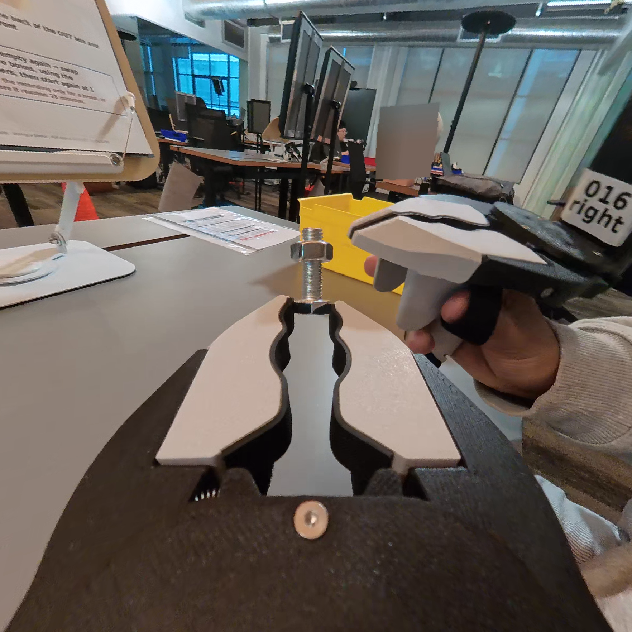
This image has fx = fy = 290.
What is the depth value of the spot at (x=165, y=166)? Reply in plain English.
From where the picture was taken, the spot at (x=165, y=166) is about 175.1 inches away.
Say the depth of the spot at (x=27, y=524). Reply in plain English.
The depth at the spot at (x=27, y=524) is 5.8 inches.
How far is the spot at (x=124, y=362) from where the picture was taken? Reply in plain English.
The camera sees the spot at (x=124, y=362) at a depth of 10.1 inches.
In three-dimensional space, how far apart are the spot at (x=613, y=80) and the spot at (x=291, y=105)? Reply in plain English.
The spot at (x=291, y=105) lies at a distance from the spot at (x=613, y=80) of about 229.0 inches.
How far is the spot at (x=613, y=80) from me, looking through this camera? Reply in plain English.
From the viewpoint of this photo, the spot at (x=613, y=80) is 161.4 inches away.
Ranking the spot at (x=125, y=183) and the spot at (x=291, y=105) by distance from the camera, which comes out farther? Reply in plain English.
Of the two, the spot at (x=125, y=183) and the spot at (x=291, y=105), the farther is the spot at (x=125, y=183).
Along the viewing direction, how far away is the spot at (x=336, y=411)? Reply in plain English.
The range from the camera to the spot at (x=336, y=411) is 2.9 inches.
